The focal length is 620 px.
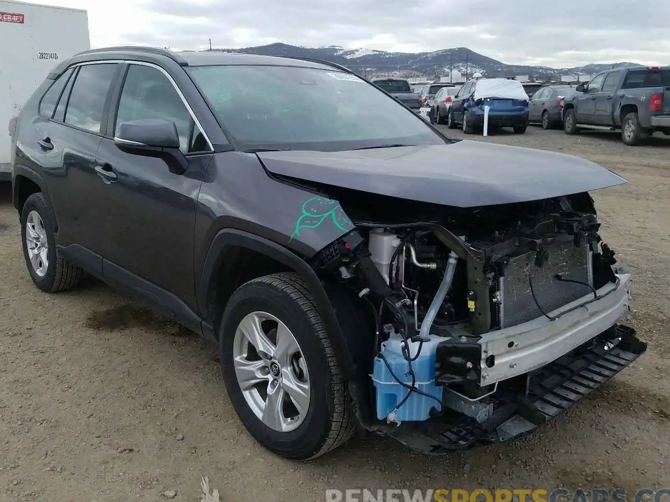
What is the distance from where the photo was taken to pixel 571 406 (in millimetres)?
2937

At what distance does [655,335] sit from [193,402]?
122 inches

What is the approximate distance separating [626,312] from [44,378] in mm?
3370

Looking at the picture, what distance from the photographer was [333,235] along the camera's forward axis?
8.37 ft

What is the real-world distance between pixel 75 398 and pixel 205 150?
163 cm

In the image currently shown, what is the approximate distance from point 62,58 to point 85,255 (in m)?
5.99

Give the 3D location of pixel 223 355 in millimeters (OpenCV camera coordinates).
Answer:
(-569, 533, 3173)

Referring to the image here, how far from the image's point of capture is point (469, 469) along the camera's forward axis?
9.69 ft

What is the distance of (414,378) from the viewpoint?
245 cm

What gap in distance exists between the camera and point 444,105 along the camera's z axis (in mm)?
22514

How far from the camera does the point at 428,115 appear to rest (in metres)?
24.4

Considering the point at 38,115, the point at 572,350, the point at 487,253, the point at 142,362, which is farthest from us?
the point at 38,115

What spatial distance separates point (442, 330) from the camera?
2551 mm

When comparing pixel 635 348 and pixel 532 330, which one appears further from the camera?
pixel 635 348

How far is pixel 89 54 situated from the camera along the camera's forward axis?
4.64m

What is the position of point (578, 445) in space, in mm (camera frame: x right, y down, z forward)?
(1210, 970, 3107)

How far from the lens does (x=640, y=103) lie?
14.5 metres

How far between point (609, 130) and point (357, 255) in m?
19.4

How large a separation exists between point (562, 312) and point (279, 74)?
7.27 feet

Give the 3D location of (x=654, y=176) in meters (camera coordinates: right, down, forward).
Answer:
(5.54, -1.29, 10.78)

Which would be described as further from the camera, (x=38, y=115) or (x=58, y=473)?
(x=38, y=115)

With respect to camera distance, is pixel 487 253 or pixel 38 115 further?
pixel 38 115

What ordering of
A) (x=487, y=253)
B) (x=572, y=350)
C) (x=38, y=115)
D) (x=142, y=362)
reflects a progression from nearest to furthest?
(x=487, y=253), (x=572, y=350), (x=142, y=362), (x=38, y=115)
